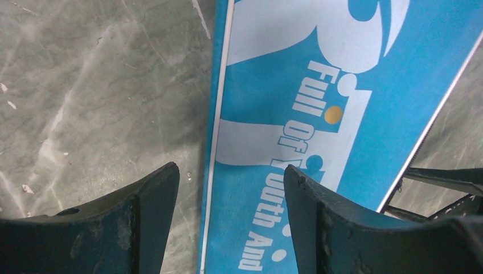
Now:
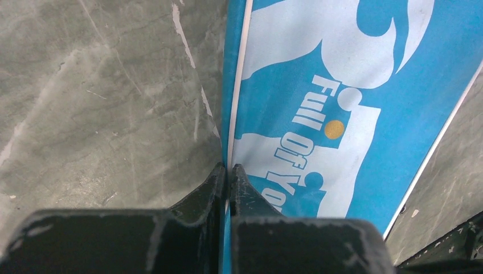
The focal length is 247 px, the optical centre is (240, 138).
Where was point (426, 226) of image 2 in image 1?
[436, 192]
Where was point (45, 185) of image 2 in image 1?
[90, 144]
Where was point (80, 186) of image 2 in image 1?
[117, 146]
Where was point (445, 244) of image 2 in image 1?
[456, 210]
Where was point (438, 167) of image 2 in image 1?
[447, 133]
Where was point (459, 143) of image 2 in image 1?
[470, 108]
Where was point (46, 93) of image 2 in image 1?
[88, 65]
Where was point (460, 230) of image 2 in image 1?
[472, 197]
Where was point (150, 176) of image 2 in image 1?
[174, 137]
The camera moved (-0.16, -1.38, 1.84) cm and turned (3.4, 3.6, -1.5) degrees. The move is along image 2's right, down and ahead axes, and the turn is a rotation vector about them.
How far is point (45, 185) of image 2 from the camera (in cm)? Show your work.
Same point in image 1: (90, 144)
Lens distortion: small
Without the rotation = (90, 144) rotated by (-3.4, -3.6, 1.5) degrees = (67, 155)
Shift in y = 155 - 185 = -30 px
Pixels from centre = 155 - 138 = 17 px
Depth = (focal length × move down - pixels from centre × move ahead) / shift = (247 × (-1.38) - 17 × 1.84) / (-30) = (-340.86 - 31.28) / (-30) = -372.14 / (-30) = 12.4 cm
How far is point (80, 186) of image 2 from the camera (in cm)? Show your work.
Same point in image 1: (117, 146)
Lens distortion: small
Without the rotation = (117, 146) rotated by (-3.4, -3.6, 1.5) degrees = (96, 158)
Shift in y = 158 - 186 = -28 px
Pixels from centre = 158 - 138 = 20 px
Depth = (focal length × move down - pixels from centre × move ahead) / shift = (247 × (-1.38) - 20 × 1.84) / (-28) = (-340.86 - 36.8) / (-28) = -377.66 / (-28) = 13.5 cm
